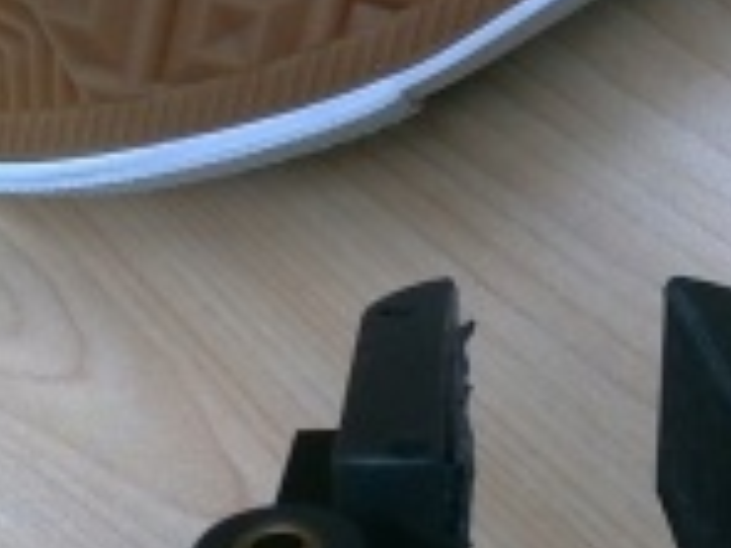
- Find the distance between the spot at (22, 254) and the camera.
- 19.3 cm
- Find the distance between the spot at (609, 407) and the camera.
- 17.9 cm
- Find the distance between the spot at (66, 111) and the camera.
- 16.1 cm
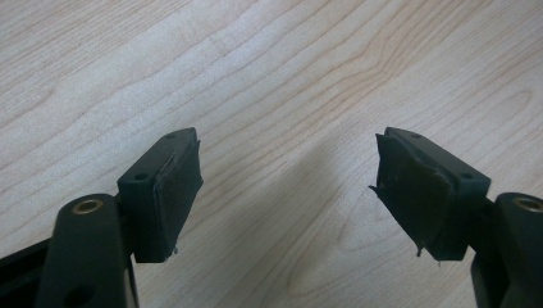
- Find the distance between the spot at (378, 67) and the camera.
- 13.4 cm
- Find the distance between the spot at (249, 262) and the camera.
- 11.6 cm
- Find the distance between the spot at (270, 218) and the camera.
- 12.0 cm
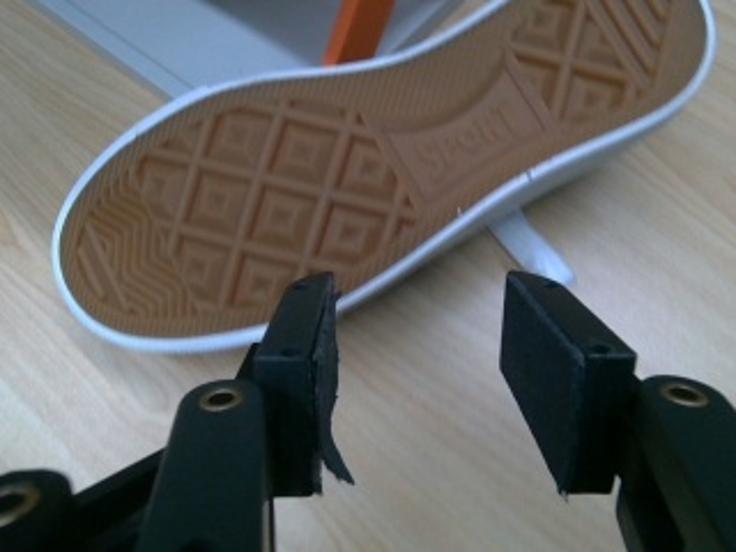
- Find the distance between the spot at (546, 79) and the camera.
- 17.3 cm
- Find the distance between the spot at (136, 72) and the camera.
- 25.0 cm
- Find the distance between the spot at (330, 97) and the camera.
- 17.4 cm
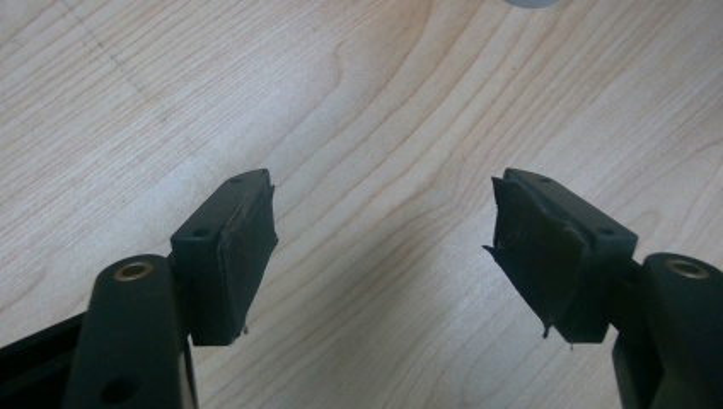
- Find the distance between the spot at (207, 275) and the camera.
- 7.3 cm
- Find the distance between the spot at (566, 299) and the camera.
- 7.7 cm
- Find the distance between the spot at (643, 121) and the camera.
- 14.9 cm
